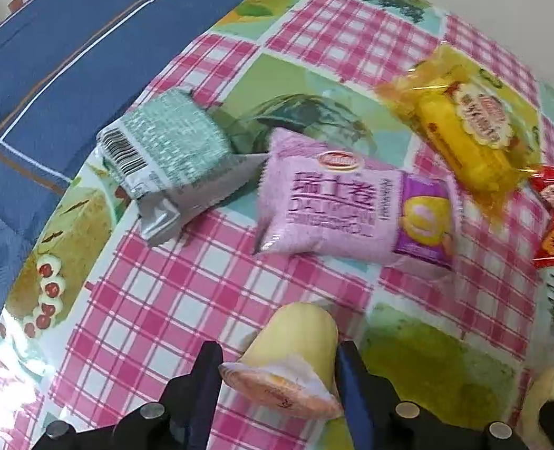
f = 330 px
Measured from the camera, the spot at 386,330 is 0.15 m away.
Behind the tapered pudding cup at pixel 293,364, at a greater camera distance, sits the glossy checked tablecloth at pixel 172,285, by 0.05 m.
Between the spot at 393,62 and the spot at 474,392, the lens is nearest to the spot at 474,392.
